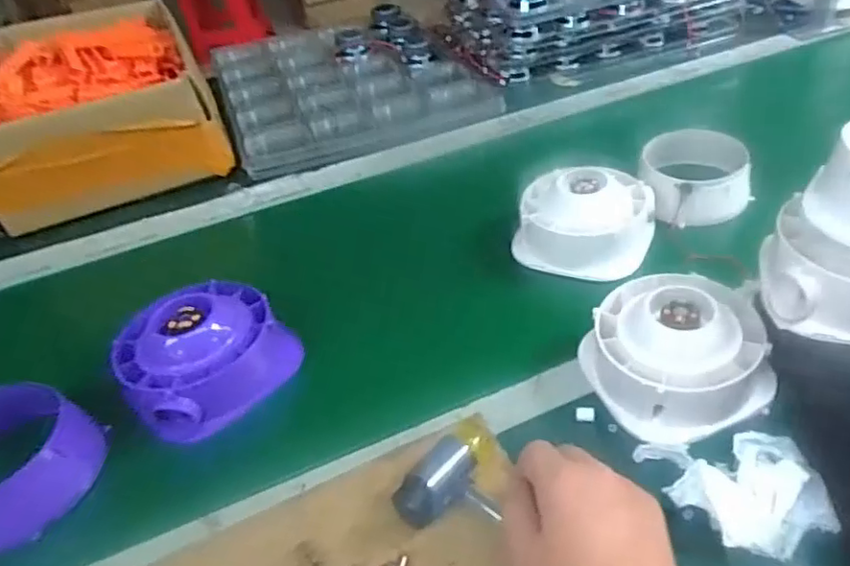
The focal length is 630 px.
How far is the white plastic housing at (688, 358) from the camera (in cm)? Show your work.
Edges: (576, 353), (769, 353)
True size ≈ 15.4 cm
Size in the image = 769 − 576 = 193 px
Distance = focal length × true size / size in the image = 630 × 15.4 / 193 = 50.3 cm
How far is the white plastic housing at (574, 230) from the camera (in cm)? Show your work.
Edges: (515, 230), (655, 230)
True size ≈ 14.4 cm
Size in the image = 655 − 515 = 140 px
Distance = focal length × true size / size in the image = 630 × 14.4 / 140 = 64.8 cm
